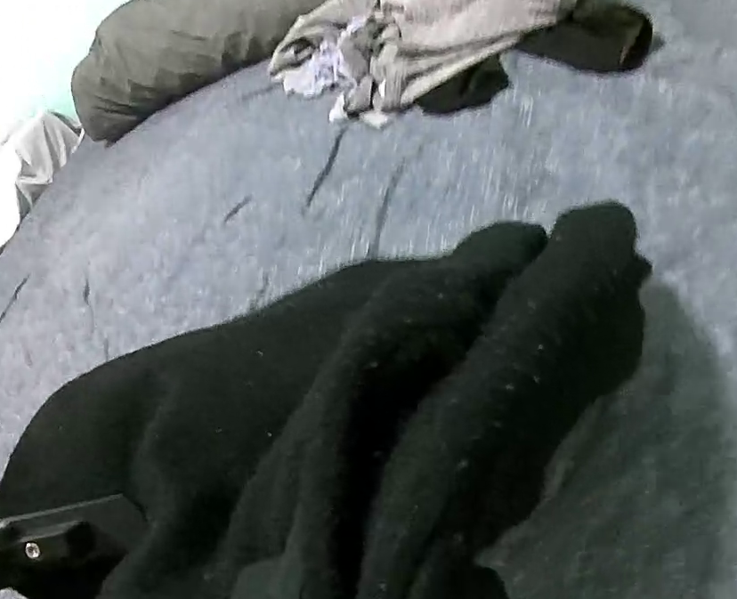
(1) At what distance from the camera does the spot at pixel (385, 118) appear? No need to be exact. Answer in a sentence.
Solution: The spot at pixel (385, 118) has a depth from the camera of 60 centimeters.
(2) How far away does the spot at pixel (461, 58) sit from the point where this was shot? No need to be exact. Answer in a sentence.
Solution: The camera is separated from the spot at pixel (461, 58) by 58 centimeters.
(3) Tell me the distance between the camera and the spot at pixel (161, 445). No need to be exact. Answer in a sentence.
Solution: The estimated depth of the spot at pixel (161, 445) from the camera is 14 centimeters.
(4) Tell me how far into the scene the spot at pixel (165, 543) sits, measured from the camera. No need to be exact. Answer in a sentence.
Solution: The spot at pixel (165, 543) lies at roughly 12 centimeters from the camera.
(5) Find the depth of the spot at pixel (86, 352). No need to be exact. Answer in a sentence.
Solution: The camera sees the spot at pixel (86, 352) at a depth of 57 centimeters.
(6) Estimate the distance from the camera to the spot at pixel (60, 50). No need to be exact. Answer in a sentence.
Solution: The spot at pixel (60, 50) sits 133 centimeters from the camera.
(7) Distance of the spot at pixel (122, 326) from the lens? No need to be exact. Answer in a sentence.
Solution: The distance between the camera and the spot at pixel (122, 326) comes out to 57 centimeters.
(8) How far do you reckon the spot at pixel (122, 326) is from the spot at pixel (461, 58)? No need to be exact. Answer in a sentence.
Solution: The spot at pixel (461, 58) lies at a distance from the spot at pixel (122, 326) of about 49 centimeters.
